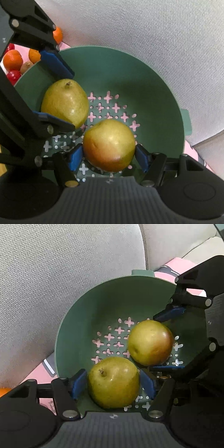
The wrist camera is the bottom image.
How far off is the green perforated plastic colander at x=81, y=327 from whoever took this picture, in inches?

Its depth is about 7.0 inches.

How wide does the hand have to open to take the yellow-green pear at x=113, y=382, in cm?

About 4.6 centimeters across.

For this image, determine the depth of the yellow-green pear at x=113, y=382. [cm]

Roughly 11.8 centimeters from the viewpoint.

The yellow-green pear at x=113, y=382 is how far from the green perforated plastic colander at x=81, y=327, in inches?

About 3.4 inches, straight-line.

